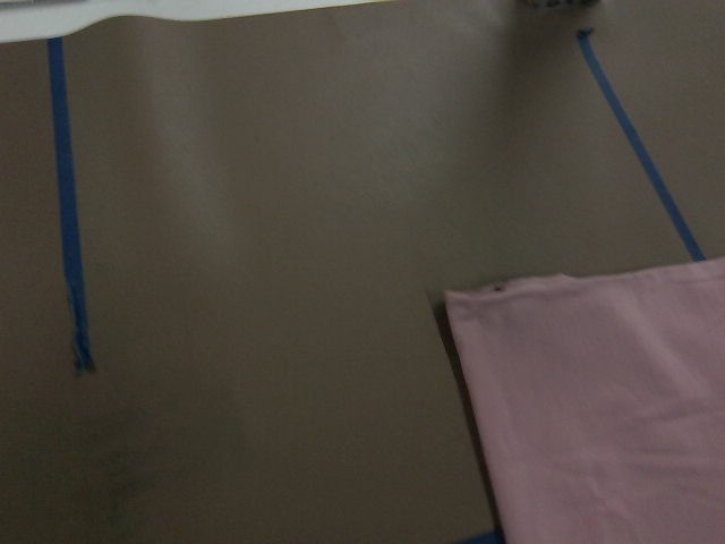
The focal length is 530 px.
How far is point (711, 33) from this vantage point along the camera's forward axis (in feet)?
1.50

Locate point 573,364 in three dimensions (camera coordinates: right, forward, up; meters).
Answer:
(0.128, 0.321, -0.054)

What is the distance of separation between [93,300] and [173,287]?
1.74 inches

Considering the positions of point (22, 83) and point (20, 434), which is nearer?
point (20, 434)

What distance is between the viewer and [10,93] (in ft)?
1.14

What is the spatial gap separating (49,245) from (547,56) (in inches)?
15.14

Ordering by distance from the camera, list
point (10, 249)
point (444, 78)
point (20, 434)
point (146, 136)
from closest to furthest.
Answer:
point (20, 434)
point (10, 249)
point (146, 136)
point (444, 78)

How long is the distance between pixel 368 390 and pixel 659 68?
36.2 centimetres

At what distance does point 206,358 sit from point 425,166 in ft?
0.63

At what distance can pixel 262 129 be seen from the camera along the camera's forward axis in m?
0.36

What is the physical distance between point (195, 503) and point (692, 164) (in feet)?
1.34

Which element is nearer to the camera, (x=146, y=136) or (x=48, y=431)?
(x=48, y=431)

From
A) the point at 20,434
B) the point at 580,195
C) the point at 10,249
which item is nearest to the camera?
the point at 20,434

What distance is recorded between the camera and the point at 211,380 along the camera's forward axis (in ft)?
0.95

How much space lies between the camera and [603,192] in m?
0.38

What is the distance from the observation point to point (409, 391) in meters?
0.30

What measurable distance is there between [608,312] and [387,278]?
0.14 m

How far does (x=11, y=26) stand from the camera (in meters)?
0.50

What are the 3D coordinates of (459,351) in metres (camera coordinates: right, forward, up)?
(0.057, 0.315, -0.046)

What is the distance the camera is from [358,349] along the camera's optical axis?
307 mm

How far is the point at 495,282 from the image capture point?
337 millimetres

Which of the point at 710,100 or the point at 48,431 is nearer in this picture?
the point at 48,431

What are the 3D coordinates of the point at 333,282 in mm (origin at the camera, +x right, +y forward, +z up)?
(-18, 322, -5)
